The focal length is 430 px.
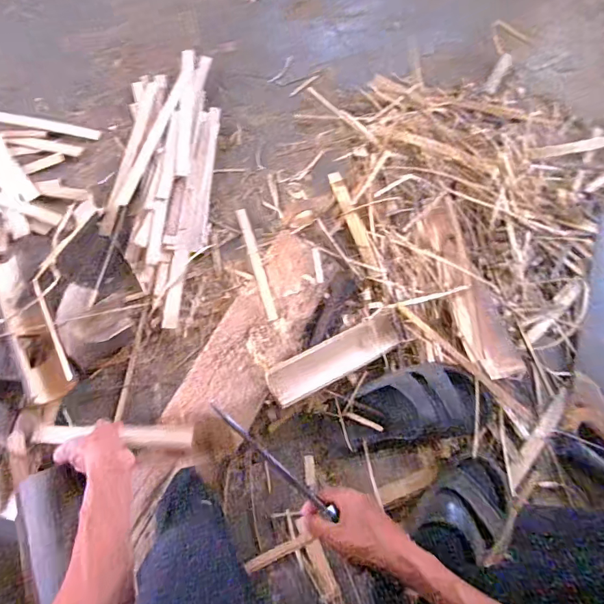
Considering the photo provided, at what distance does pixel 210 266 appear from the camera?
738 mm

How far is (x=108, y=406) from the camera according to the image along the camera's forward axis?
65.1 cm

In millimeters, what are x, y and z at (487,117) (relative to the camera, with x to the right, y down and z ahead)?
(377, -382, 892)

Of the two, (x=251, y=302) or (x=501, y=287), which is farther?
(x=501, y=287)

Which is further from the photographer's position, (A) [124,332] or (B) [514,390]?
(B) [514,390]

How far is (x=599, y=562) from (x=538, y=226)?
0.513m

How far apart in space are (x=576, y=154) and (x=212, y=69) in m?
0.772

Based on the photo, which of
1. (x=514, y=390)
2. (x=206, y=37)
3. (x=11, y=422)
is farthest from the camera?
(x=206, y=37)

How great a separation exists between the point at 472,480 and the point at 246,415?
1.097ft

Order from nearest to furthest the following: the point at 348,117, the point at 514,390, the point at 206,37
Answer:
1. the point at 514,390
2. the point at 348,117
3. the point at 206,37

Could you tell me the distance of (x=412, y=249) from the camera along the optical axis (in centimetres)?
73.0

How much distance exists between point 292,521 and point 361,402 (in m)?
0.194

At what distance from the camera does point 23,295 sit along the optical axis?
26.43 inches

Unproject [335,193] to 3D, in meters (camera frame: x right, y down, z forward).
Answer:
(0.061, -0.211, 0.814)

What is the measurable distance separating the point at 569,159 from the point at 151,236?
82.3 cm

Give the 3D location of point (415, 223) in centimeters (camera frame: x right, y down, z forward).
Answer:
(19.1, -13.8, 74.9)

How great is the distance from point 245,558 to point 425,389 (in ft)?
1.149

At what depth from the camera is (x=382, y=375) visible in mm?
708

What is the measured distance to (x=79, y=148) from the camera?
0.780 metres

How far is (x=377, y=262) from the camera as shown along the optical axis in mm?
754

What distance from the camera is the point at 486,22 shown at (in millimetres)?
1006

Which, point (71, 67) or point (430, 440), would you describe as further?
point (71, 67)

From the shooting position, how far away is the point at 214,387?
634 millimetres
